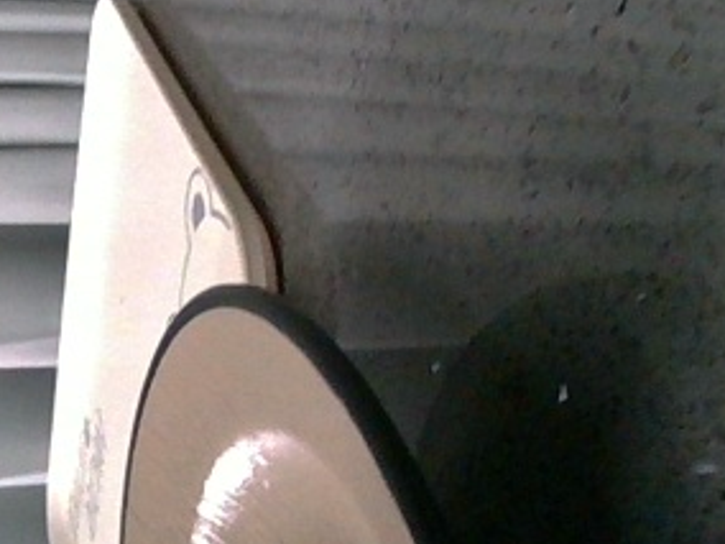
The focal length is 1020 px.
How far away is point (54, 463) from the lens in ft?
2.24

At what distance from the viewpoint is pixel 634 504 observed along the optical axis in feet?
0.58

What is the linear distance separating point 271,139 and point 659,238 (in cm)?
17.5

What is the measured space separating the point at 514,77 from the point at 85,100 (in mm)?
379

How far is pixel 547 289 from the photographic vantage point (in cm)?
19.5

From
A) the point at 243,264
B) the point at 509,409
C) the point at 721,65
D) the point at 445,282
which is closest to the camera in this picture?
the point at 721,65

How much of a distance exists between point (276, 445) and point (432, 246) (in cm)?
5.7

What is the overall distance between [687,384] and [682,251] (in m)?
0.02

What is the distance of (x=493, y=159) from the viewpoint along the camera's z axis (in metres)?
0.21

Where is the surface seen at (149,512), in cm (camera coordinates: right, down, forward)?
(-6.0, 6.8, 28.5)

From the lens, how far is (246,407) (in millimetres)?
227

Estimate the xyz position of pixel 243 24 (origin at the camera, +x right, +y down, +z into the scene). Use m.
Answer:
(-0.041, -0.085, 0.345)

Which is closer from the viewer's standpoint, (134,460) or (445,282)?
(445,282)

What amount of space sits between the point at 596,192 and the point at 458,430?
0.07 meters

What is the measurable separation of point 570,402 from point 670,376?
0.086ft

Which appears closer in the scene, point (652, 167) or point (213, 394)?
point (652, 167)

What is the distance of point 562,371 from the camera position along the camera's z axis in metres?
0.19

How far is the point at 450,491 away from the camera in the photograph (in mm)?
228

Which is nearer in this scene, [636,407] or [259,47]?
[636,407]

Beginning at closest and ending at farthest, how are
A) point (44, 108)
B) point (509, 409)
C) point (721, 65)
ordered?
1. point (721, 65)
2. point (509, 409)
3. point (44, 108)

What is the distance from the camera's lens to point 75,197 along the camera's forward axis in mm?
609

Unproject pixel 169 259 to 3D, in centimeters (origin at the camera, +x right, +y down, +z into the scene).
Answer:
(-8.3, -0.5, 43.3)

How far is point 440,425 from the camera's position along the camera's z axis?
23.2cm
